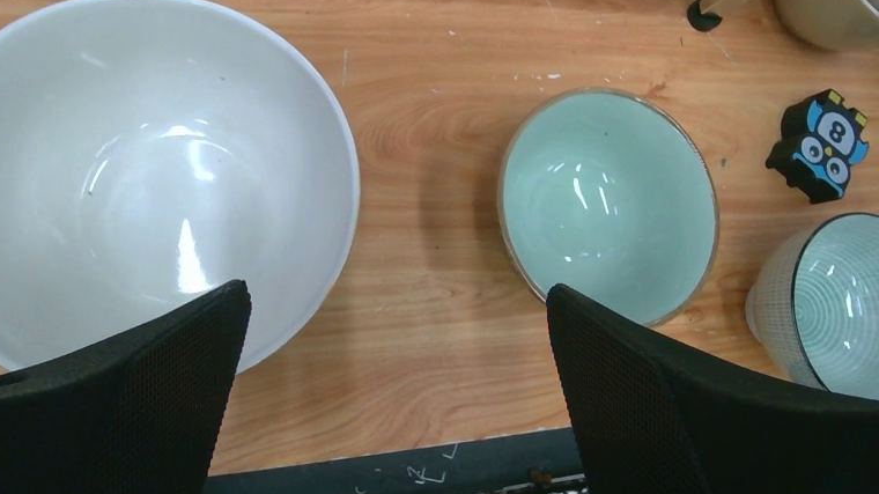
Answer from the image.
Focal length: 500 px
Horizontal move in the image needed to bring the owl block near <819, 148> to the plain bowl near <134, 157>: left.
The green bowl near <607, 209> sits, compared with the plain bowl near <134, 157>, to the right in the photo.
